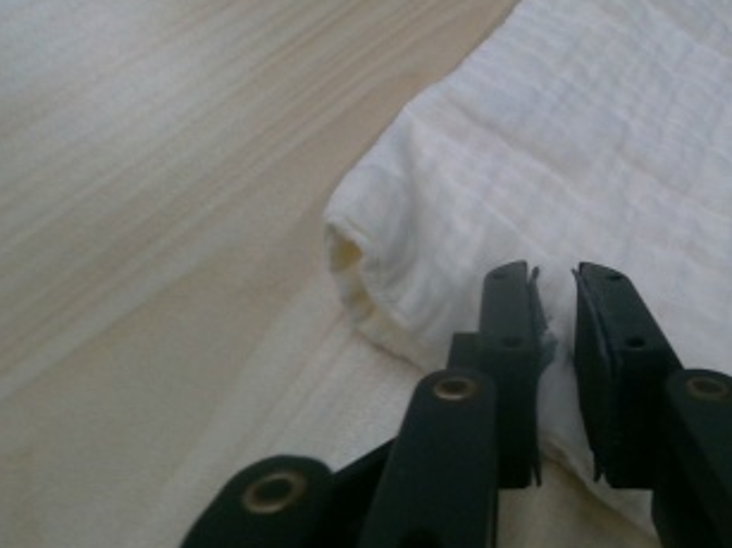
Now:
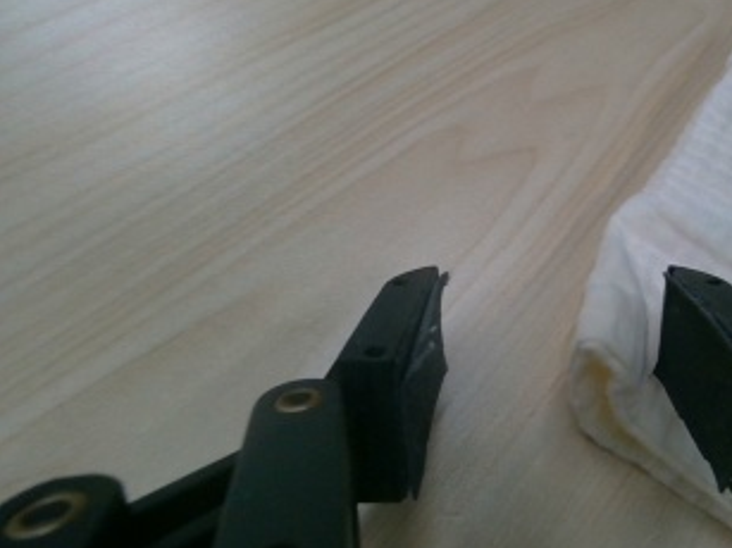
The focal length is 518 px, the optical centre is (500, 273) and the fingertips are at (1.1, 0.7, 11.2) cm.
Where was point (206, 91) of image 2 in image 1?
[145, 61]
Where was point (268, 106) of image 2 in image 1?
[211, 69]
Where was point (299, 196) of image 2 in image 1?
[251, 158]
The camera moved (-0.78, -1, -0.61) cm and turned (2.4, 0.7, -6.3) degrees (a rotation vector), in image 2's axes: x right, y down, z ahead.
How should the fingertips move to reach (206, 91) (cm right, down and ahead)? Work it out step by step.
Same point in image 1: (145, 61)
Lens distortion: small
Corrected for the turn = (145, 61) rotated by (-2.4, -0.7, 6.3) degrees = (166, 47)
Disparity in y = 47 - 91 = -44 px
Pixels from centre = 47 - 273 = -226 px
Depth = (focal length × move down - pixels from centre × move ahead) / disparity = (518 × (-1) - (-226) × (-0.61)) / (-44) = (-518 - 137.86) / (-44) = -655.86 / (-44) = 14.9 cm
Right of the camera ≈ -8.6 cm
Down from the camera ≈ -5.3 cm
From the fingertips = (right, down, depth) - fingertips = (-8.6, -5.3, 14.9) - (1.1, 0.7, 11.2) = (-9.7, -6.0, 3.7) cm
Between the fingers? no
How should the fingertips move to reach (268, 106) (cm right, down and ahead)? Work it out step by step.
Same point in image 1: (211, 69)
Lens distortion: small
Corrected for the turn = (211, 69) rotated by (-2.4, -0.7, 6.3) degrees = (230, 62)
Disparity in y = 62 - 106 = -44 px
Pixels from centre = 62 - 273 = -211 px
Depth = (focal length × move down - pixels from centre × move ahead) / disparity = (518 × (-1) - (-211) × (-0.61)) / (-44) = (-518 - 128.71) / (-44) = -646.71 / (-44) = 14.7 cm
Right of the camera = (x - centre x) × depth / focal length = (268 - 500) × 14.7 / 518 = -6.6 cm
Down from the camera = (y - centre y) × depth / focal length = (106 - 273) × 14.7 / 518 = -4.7 cm
From the fingertips = (right, down, depth) - fingertips = (-6.6, -4.7, 14.7) - (1.1, 0.7, 11.2) = (-7.7, -5.4, 3.5) cm
Between the fingers? no
